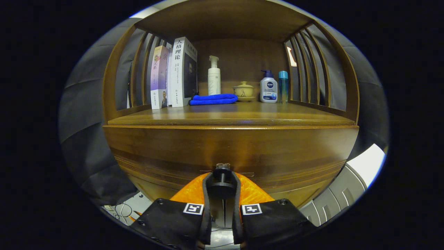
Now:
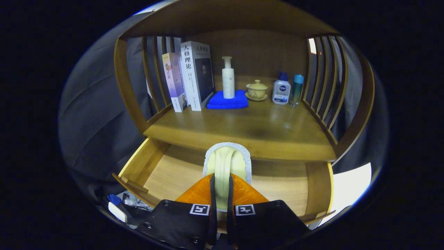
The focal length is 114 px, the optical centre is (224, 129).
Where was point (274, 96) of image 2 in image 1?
[263, 94]
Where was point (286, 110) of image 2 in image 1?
[277, 107]
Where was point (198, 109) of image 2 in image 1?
[180, 104]
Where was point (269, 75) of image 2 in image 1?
[253, 79]
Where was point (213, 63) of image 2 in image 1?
[199, 69]
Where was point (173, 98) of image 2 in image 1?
[153, 91]
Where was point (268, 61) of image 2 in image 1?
[251, 66]
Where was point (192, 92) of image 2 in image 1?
[176, 83]
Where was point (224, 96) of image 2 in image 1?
[210, 94]
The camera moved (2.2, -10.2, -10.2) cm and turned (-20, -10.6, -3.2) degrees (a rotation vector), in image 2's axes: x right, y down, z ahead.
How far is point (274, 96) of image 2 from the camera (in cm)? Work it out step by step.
Same point in image 1: (263, 94)
Lens distortion: too large to triangulate
Depth ≈ 36.4 cm
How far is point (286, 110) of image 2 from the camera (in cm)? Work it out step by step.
Same point in image 1: (277, 107)
Lens distortion: too large to triangulate
Depth ≈ 33.5 cm
